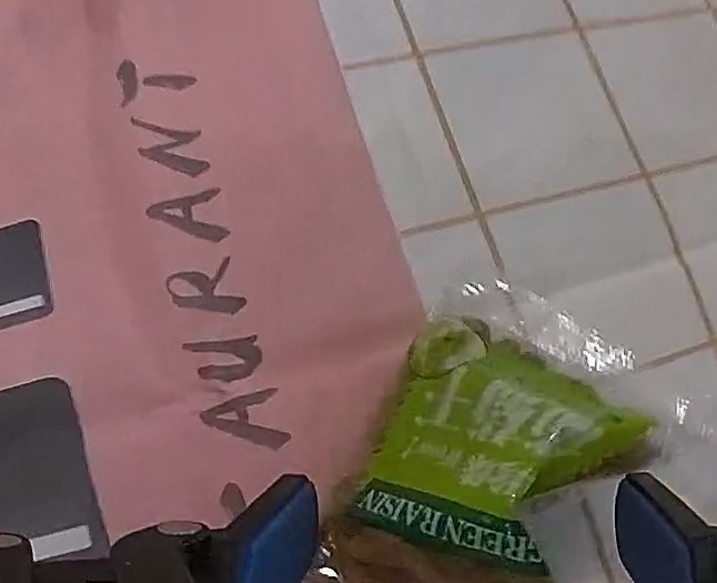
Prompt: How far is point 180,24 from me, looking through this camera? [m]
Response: 0.215

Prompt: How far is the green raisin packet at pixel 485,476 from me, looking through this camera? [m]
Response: 0.150

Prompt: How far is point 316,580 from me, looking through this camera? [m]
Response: 0.175

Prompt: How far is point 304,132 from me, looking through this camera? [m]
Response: 0.209

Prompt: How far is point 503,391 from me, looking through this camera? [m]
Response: 0.155

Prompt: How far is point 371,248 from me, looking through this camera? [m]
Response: 0.202

